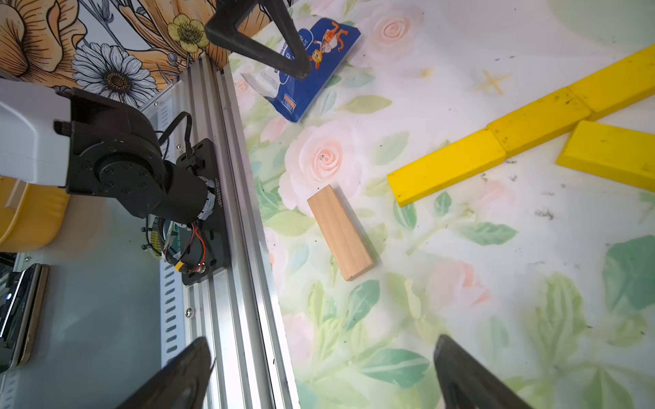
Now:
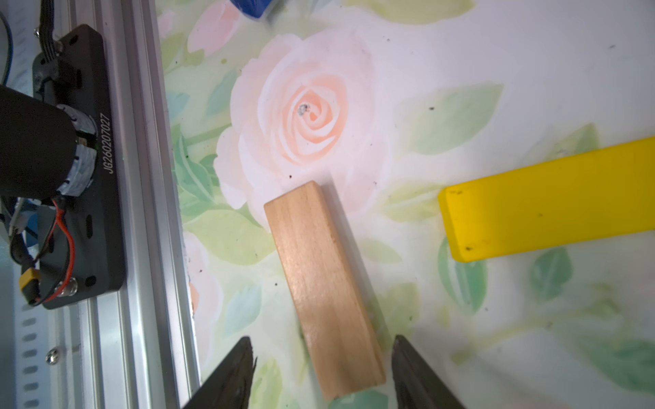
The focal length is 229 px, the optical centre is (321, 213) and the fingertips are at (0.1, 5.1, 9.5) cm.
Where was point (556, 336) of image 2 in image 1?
[450, 230]
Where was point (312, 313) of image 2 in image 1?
[335, 241]
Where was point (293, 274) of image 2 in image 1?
[324, 226]
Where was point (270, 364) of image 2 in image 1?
[316, 282]
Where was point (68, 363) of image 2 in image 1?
[197, 317]
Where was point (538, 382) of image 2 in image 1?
[446, 253]
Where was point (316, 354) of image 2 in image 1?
[340, 260]
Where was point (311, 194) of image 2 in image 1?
[329, 190]
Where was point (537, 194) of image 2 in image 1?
[424, 167]
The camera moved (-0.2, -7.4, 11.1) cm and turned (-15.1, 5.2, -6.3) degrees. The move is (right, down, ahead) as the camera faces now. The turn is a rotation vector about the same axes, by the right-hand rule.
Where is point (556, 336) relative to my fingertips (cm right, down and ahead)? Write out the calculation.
Match in image 1: (450, 230)
Lens distortion: small
With the camera's turn undone = (450, 230) rotated by (15.1, -5.2, 6.3) degrees = (425, 182)
Shift in y = 182 − 336 = -154 px
Pixels from centre = 182 − 213 = -31 px
Depth = (focal length × move down − pixels from centre × move ahead) ÷ shift = (229 × (-7.4) − (-31) × 11.1) ÷ (-154) = (-1694.6 − (-344.1)) ÷ (-154) = -1350.5 ÷ (-154) = 8.8 cm
Right of the camera ≈ 9.0 cm
Down from the camera ≈ 4.4 cm
From the fingertips = (right, down, depth) − fingertips = (9.0, 4.4, 8.8) − (0.1, 5.1, 9.5) = (8.9, -0.7, -0.7) cm
Between the fingers? no
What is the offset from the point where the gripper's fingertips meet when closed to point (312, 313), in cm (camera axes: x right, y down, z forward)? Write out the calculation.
Match in image 1: (335, 241)
Lens distortion: small
With the camera's turn undone = (335, 241) rotated by (15.1, -5.2, 6.3) degrees = (314, 181)
Shift in y = 181 − 313 = -132 px
Pixels from centre = 181 − 213 = -32 px
Depth = (focal length × move down − pixels from centre × move ahead) ÷ shift = (229 × (-7.4) − (-32) × 11.1) ÷ (-132) = (-1694.6 − (-355.2)) ÷ (-132) = -1339.4 ÷ (-132) = 10.1 cm
Right of the camera ≈ -0.4 cm
Down from the camera ≈ 4.2 cm
From the fingertips = (right, down, depth) − fingertips = (-0.4, 4.2, 10.1) − (0.1, 5.1, 9.5) = (-0.5, -0.9, 0.6) cm
Between the fingers? maybe
